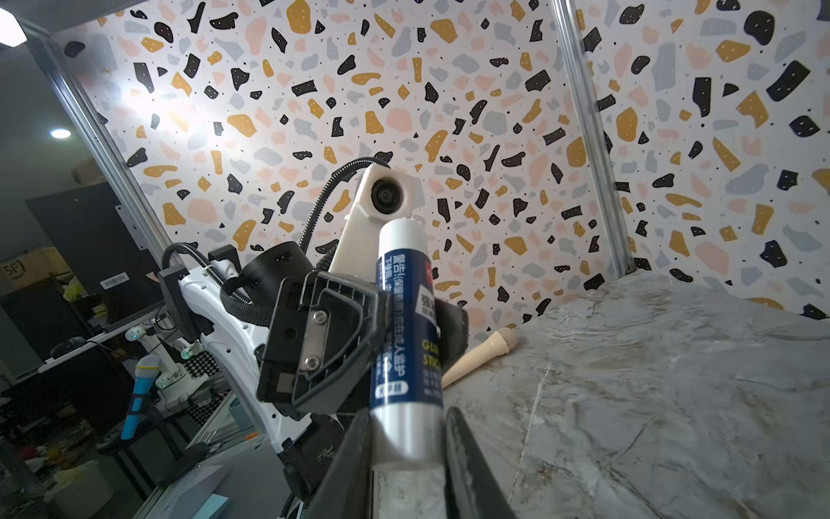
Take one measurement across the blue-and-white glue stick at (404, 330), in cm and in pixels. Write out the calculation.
Actual size ≈ 8.7 cm
Endpoints: (401, 219), (408, 469)
Size in the image = √((408 − 401)² + (469 − 219)²) = 250 px
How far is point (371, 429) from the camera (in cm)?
8.5
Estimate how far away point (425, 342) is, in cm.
10.1
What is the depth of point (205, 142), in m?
0.666
